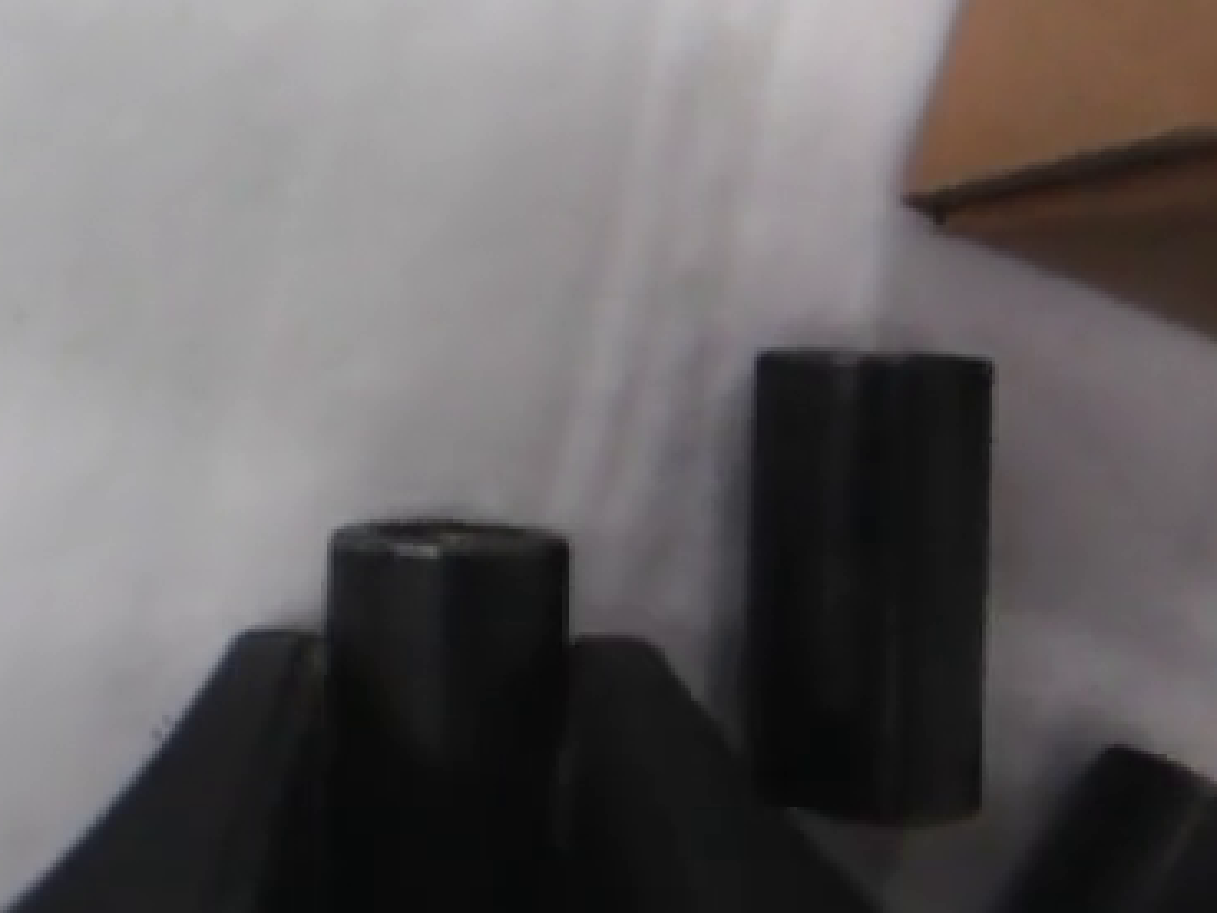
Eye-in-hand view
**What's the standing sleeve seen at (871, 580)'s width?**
~0.017 meters

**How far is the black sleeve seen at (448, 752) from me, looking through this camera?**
~0.109 meters

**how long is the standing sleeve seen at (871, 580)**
~0.033 meters

